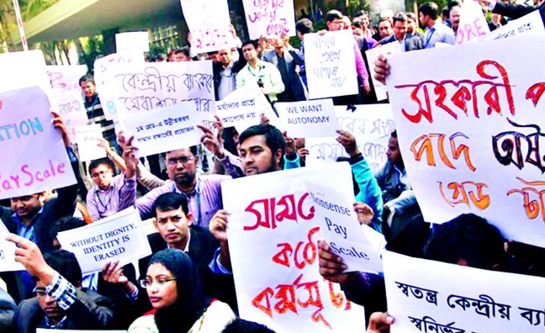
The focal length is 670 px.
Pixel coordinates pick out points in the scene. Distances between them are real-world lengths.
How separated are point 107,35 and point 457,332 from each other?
34304mm

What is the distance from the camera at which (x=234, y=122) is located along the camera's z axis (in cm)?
593

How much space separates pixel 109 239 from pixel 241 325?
1.51 metres

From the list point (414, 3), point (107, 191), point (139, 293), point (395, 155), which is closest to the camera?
point (139, 293)

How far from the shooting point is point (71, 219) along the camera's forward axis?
14.1ft

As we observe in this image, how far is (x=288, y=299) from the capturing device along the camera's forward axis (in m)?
3.14

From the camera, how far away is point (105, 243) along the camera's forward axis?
12.6 feet

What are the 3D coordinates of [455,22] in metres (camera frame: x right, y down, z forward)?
(2.51, -1.97, 9.26)

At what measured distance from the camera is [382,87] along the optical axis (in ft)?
26.2

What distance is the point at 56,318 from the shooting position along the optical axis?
347cm

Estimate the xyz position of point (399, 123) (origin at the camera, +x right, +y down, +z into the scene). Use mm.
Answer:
(470, -160, 2488)

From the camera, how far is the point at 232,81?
28.4 ft

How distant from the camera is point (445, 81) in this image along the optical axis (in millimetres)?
2285

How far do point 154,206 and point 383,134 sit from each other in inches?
72.9

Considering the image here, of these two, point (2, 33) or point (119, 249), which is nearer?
point (119, 249)

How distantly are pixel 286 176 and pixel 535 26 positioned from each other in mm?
1889

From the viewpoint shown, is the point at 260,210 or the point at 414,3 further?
the point at 414,3

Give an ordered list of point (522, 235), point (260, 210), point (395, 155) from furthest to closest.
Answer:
1. point (395, 155)
2. point (260, 210)
3. point (522, 235)

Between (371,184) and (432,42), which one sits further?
(432,42)

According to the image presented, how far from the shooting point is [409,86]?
2416 mm

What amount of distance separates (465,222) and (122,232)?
2.18 metres

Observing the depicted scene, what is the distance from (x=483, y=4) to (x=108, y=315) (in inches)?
154

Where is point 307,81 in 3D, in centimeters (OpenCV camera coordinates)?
(41, -101, 802)
